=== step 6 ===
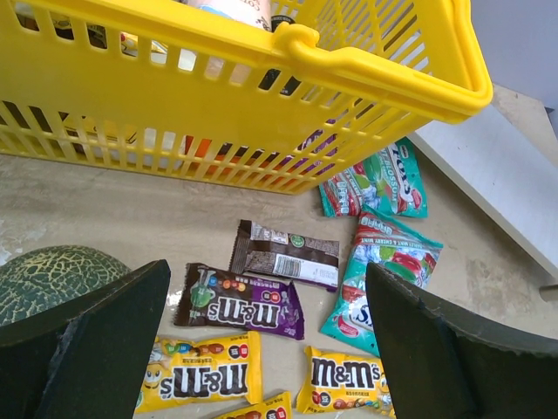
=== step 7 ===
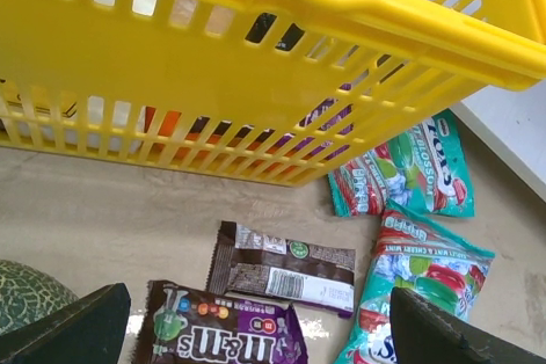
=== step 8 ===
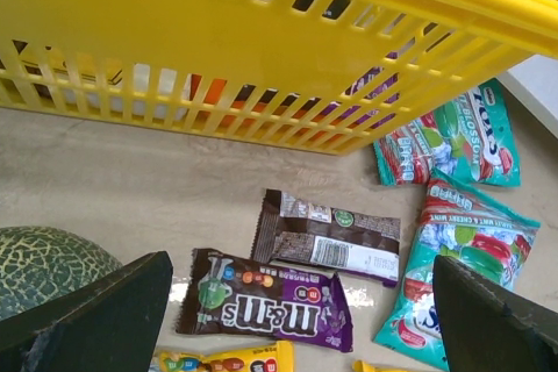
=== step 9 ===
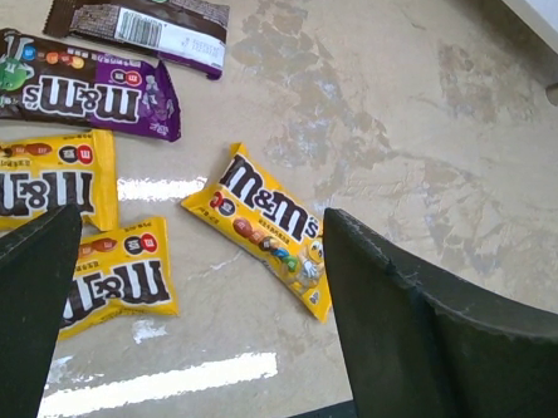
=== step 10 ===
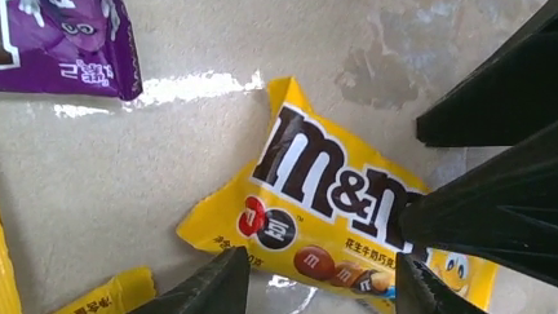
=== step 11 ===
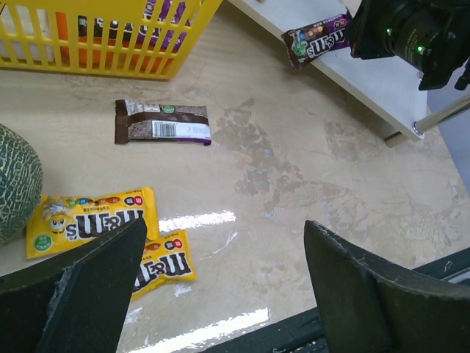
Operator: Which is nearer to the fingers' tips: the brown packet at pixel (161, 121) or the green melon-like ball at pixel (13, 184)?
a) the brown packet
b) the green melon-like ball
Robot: b
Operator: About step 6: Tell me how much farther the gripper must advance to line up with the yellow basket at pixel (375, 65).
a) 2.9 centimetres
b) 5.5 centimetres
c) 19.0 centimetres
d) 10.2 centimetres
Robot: d
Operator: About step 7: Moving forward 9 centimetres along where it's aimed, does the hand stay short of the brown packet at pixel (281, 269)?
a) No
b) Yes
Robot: b
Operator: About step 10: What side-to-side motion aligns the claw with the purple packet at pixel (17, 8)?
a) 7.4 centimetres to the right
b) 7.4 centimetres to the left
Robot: b
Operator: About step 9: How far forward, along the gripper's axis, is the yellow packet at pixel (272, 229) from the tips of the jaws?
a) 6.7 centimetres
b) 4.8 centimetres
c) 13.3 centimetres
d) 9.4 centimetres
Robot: d
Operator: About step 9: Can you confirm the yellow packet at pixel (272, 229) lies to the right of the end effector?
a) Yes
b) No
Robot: a
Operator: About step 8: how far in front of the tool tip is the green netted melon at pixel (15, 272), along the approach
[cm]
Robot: 2.2 centimetres
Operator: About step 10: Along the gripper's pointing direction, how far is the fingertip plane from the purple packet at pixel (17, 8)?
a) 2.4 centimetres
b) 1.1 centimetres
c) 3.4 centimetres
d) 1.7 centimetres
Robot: c
